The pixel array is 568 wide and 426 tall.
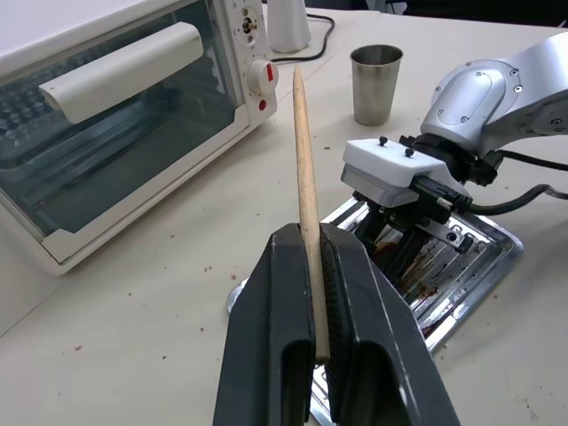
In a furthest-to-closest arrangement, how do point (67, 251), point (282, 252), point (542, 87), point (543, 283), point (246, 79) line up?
point (246, 79) > point (67, 251) > point (543, 283) > point (542, 87) > point (282, 252)

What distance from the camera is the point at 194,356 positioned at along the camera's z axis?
27.4cm

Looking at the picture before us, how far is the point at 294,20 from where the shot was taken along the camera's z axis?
626 millimetres

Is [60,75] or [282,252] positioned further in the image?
[60,75]

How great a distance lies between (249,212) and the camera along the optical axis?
1.244 feet

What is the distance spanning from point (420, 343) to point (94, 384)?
294 millimetres

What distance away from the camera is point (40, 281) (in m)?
0.352

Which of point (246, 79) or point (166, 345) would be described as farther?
point (246, 79)

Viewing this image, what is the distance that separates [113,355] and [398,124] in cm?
40.6

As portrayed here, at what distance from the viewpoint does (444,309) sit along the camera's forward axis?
0.263 meters

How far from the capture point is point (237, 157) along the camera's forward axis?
0.452 m

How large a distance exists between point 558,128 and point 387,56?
249 millimetres

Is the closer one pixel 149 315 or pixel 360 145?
pixel 360 145

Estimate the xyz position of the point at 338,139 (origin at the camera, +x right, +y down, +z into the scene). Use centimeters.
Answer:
(7.1, -9.8, 44.8)

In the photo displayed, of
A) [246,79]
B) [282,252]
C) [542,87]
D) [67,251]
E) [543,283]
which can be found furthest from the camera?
[246,79]

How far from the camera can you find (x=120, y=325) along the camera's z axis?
30.7cm

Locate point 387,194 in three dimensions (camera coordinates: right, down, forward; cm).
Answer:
(6.9, -1.4, 23.1)

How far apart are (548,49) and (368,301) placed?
258 millimetres

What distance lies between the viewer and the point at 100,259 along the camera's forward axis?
365 millimetres

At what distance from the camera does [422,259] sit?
29.6 cm

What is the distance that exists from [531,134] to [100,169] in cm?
35.0

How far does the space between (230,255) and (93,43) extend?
0.207m

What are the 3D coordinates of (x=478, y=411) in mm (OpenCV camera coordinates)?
(122, 121, 215)
